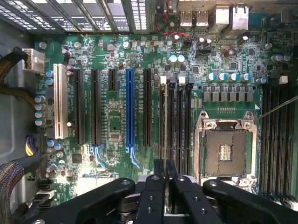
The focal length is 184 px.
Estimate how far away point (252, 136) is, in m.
0.222
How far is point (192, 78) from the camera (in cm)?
20.1
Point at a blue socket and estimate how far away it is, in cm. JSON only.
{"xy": [130, 107], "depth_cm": 21.3}
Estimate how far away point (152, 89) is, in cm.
21.8
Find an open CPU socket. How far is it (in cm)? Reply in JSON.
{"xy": [225, 148], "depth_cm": 22.3}
